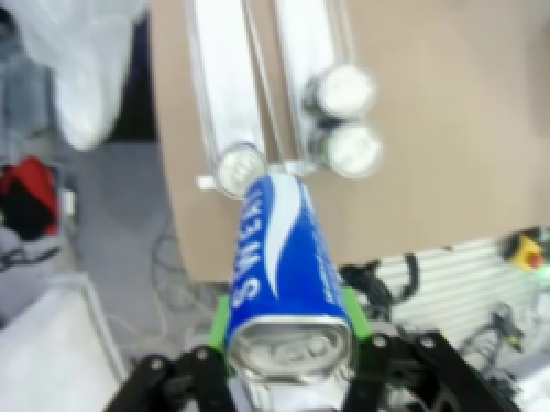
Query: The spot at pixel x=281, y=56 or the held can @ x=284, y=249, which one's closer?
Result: held can @ x=284, y=249
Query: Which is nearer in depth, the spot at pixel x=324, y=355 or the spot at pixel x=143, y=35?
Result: spot at pixel x=324, y=355
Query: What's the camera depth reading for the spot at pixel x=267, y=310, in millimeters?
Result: 106
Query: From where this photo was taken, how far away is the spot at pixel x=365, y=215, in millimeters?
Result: 461
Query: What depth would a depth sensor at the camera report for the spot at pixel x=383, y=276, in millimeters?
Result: 645
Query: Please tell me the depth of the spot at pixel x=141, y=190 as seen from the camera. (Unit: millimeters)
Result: 1334
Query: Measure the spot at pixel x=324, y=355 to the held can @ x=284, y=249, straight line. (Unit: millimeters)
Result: 48
